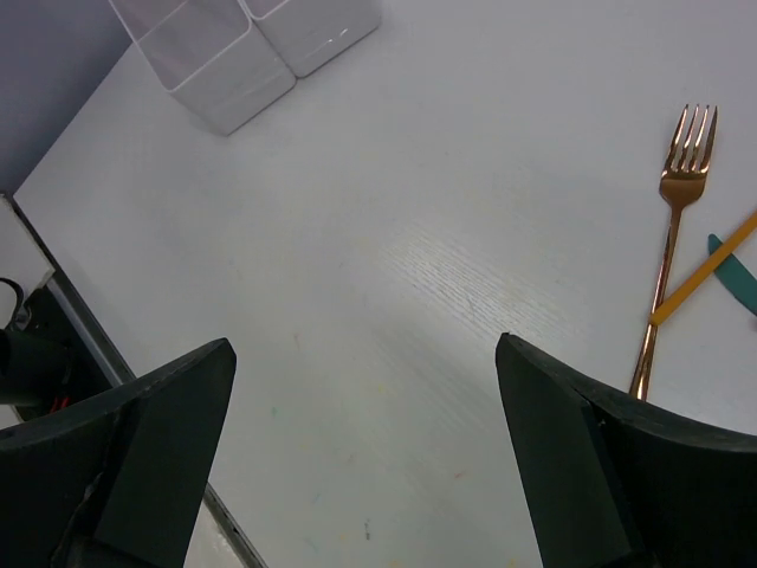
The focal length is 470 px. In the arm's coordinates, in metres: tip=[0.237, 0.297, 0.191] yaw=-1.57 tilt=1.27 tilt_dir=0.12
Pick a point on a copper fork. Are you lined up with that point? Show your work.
Copper fork: pixel (684, 172)
Spot straight below the gripper: (470, 406)
Offset right in the picture ≈ 0.144 m
Offset up in the picture ≈ 0.132 m
Picture right, in the arm's axes = (cos(yaw), sin(yaw)) = (cos(-1.57), sin(-1.57)) = (0.001, -1.000)
Picture up, in the arm's axes = (-sin(yaw), cos(yaw)) = (1.000, 0.001)
Move = offset right × picture right + offset up × picture up = 0.144 × (0.001, -1.000) + 0.132 × (1.000, 0.001) = (0.132, -0.144) m
Target = tip + move = (0.237, 0.297) + (0.132, -0.144) = (0.369, 0.153) m
Distance to move = √(0.132² + (-0.144)²) = 0.195 m
Lined up (within 0.02 m)? 0.195 ≥ 0.02, so no
